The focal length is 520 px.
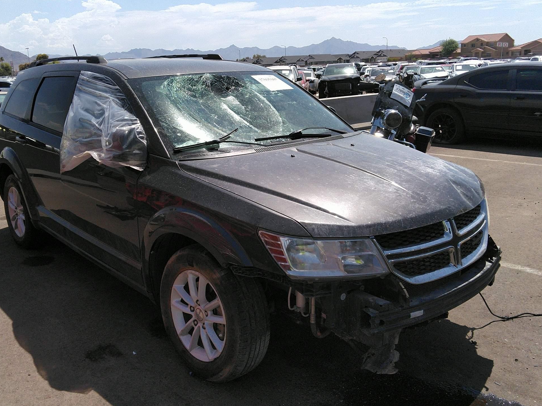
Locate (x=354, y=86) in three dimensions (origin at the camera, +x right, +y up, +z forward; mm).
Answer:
(3494, 4899, 21806)

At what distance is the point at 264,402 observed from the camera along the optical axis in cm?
299

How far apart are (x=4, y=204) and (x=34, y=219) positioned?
1091 millimetres

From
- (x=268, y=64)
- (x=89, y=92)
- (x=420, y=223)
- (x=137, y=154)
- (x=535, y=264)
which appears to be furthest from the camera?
(x=268, y=64)

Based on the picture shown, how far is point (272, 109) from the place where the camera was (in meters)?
3.98

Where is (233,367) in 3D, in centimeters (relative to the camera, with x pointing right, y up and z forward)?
(-21, -91, 288)

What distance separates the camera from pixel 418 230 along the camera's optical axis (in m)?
2.79

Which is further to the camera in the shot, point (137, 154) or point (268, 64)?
point (268, 64)

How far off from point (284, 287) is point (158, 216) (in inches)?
36.4

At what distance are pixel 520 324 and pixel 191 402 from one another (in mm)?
2438

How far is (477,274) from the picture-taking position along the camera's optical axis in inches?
122

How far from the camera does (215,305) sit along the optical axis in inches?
114

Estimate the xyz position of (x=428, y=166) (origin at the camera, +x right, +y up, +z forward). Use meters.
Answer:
(1.01, 0.23, 3.41)

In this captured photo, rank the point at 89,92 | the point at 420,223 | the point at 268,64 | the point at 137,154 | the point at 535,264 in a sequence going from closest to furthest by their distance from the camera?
the point at 420,223, the point at 137,154, the point at 89,92, the point at 535,264, the point at 268,64

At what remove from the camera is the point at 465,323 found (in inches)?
154

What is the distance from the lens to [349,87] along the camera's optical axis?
21.9 m

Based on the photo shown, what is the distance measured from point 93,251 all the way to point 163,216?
1.19 m

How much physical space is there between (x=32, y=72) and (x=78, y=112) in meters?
1.61

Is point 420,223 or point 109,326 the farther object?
point 109,326

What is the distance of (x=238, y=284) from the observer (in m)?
2.77

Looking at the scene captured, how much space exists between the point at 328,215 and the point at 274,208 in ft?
0.89

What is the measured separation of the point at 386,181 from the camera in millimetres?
3042
